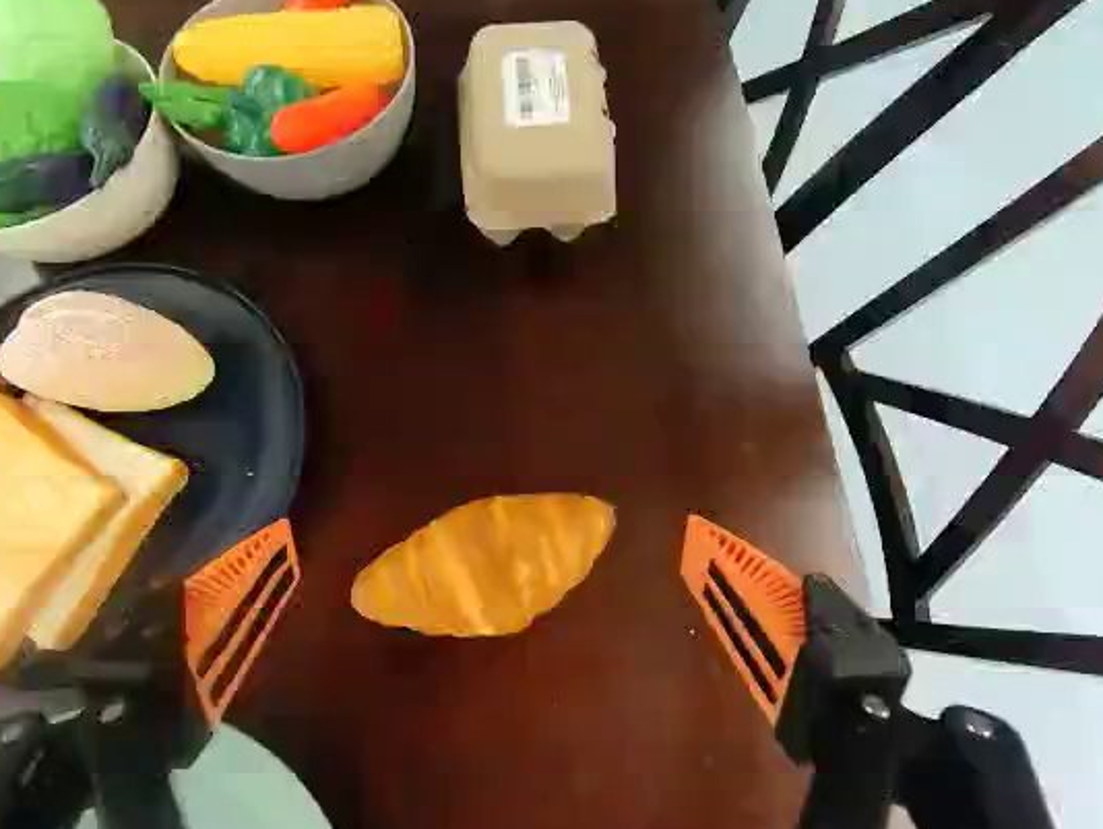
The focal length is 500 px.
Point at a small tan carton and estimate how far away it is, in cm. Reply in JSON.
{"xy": [540, 131], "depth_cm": 28.3}
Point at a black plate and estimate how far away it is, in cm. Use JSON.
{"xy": [265, 400], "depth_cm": 29.6}
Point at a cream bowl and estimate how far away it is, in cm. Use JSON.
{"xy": [120, 213], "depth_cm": 29.9}
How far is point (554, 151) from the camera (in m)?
0.282
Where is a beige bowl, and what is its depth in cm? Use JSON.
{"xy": [348, 164], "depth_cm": 30.4}
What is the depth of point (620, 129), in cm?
37.0
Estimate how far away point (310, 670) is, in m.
0.259
